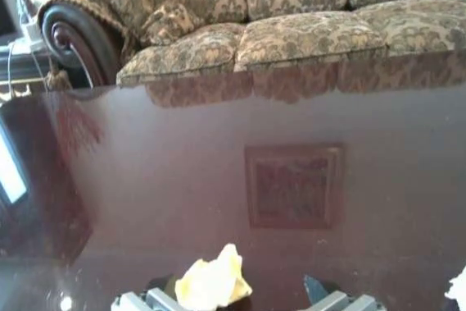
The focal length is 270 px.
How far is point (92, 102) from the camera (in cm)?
67.2
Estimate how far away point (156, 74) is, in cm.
110.8
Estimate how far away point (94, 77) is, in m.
1.211
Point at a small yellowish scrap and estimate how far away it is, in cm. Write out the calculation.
Location: (214, 280)
Edge pixels: (200, 259), (223, 306)
Span in the image = √((223 - 200)² + (306 - 259)²) = 52 px
Real span ≈ 4.3 cm
Depth = focal length × real span / span in the image = 270 × 4.3 / 52 = 22.3 cm
